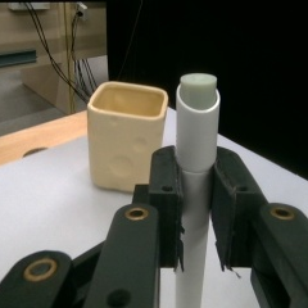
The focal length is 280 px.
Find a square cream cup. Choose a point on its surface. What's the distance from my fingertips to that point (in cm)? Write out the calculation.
Where the fingertips would meet: pixel (187, 172), depth ≈ 11.4 cm
Square cream cup: pixel (126, 136), depth ≈ 28.8 cm
Ahead = object depth − fingertip depth = 28.8 − 11.4 = 17.4 cm
Right of the fingertips ≈ -4.9 cm
Down from the fingertips ≈ -2.6 cm
Straight-line distance = √(ahead² + right² + down²) = √(17.4² + (-4.9)² + (-2.6)²) = 18.3 cm
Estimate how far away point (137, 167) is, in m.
0.31
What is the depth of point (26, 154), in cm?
40.8
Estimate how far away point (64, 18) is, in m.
1.34
